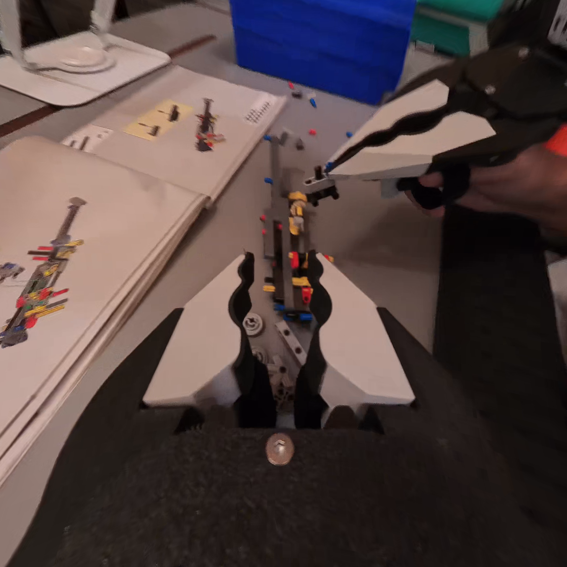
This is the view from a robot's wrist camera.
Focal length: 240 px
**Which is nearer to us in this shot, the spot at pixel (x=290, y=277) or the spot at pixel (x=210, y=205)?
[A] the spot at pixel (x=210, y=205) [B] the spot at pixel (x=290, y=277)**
B

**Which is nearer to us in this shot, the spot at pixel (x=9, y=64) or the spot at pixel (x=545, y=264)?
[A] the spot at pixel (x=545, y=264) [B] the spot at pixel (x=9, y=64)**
A

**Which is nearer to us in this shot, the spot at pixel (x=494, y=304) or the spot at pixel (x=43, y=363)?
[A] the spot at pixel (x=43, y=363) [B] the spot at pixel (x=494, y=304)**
A

